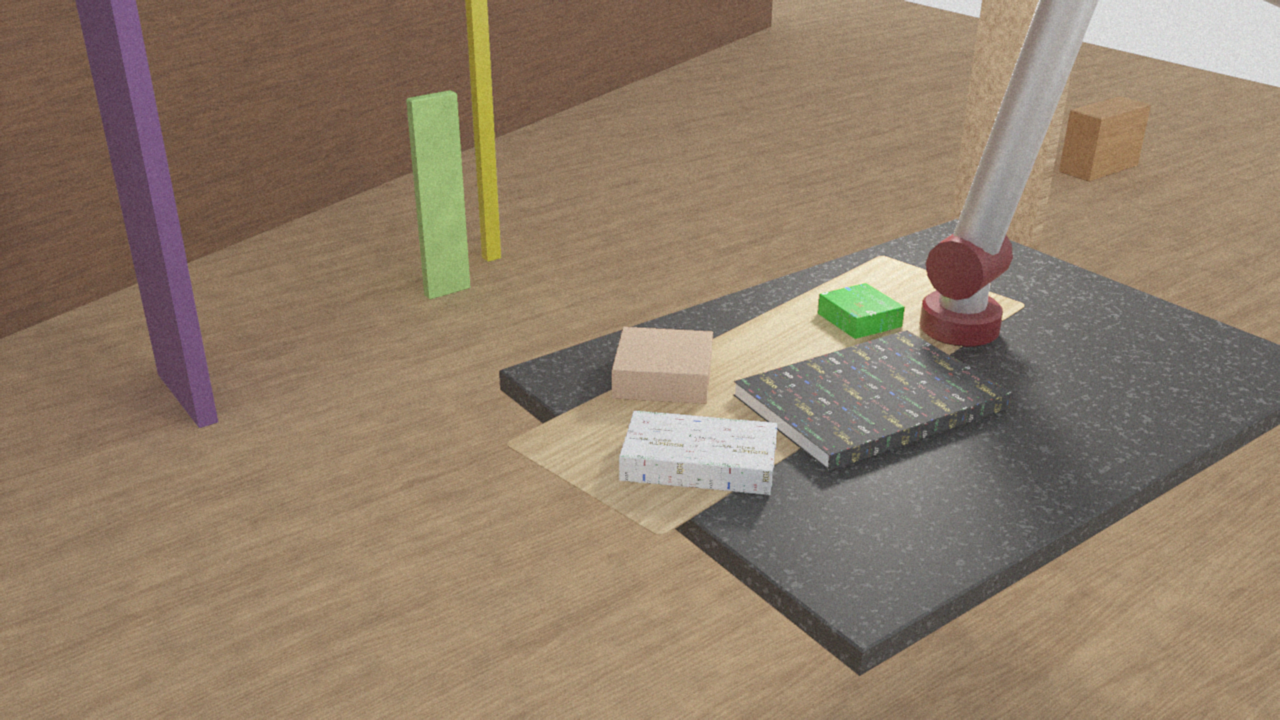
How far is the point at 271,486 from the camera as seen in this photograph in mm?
2449

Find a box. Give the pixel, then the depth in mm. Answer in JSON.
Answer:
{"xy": [662, 365], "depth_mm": 1238}

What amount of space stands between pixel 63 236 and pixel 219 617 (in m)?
1.481

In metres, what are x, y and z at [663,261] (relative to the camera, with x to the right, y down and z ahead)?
(0.069, -0.291, 3.471)

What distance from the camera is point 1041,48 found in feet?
3.862

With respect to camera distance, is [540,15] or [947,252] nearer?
[947,252]

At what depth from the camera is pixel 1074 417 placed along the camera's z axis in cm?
122.1

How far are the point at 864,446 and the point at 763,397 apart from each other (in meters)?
0.126

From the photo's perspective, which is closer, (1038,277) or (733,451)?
(733,451)

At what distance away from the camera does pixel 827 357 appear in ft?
4.241

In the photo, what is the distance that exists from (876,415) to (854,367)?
0.100 meters

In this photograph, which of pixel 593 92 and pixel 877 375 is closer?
pixel 877 375

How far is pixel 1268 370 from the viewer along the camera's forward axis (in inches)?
51.65

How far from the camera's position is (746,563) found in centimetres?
101.2

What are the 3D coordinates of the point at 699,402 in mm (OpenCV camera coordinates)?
(63, 45, 1237)

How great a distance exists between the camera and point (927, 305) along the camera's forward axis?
1369 mm

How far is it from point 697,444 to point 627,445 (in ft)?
0.219

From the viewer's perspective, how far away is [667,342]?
1283 mm
